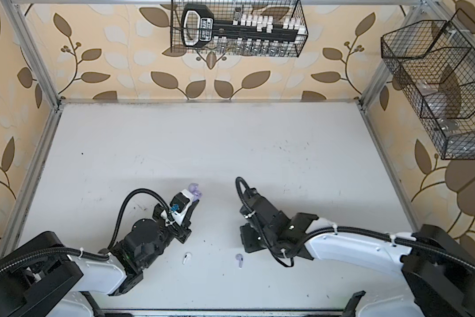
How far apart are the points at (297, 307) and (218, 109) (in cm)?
68.4
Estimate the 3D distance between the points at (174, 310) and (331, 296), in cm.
38.6
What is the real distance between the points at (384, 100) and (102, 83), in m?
1.026
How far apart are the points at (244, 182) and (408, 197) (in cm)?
62.5
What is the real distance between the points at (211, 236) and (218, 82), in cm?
55.4
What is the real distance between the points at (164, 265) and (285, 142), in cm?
55.7
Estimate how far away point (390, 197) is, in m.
0.985
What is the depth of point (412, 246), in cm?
47.4
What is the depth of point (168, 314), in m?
0.779
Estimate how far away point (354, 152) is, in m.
1.083
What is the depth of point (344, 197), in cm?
97.8
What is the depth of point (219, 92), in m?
1.241
